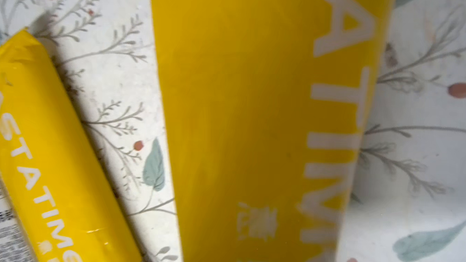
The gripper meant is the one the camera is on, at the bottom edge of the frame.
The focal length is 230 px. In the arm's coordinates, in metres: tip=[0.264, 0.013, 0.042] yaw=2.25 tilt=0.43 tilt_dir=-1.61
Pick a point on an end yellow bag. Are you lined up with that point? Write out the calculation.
End yellow bag: pixel (27, 121)
Spot straight below the gripper: (274, 210)
Gap right in the image ≈ -0.140 m
Gap up in the image ≈ 0.042 m
Image right, in the arm's axes = (cos(yaw), sin(yaw)) = (cos(2.25), sin(2.25)) = (-0.628, 0.778)
Image up, in the arm's axes = (-sin(yaw), cos(yaw)) = (-0.778, -0.628)
Move = gap right × image right + gap up × image up = -0.140 × (-0.628, 0.778) + 0.042 × (-0.778, -0.628) = (0.055, -0.135) m
Target = tip + move = (0.264, 0.013) + (0.055, -0.135) = (0.319, -0.122) m
Length of the move = √(0.055² + (-0.135)²) = 0.146 m
Lined up (within 0.02 m)? 0.146 ≥ 0.02, so no
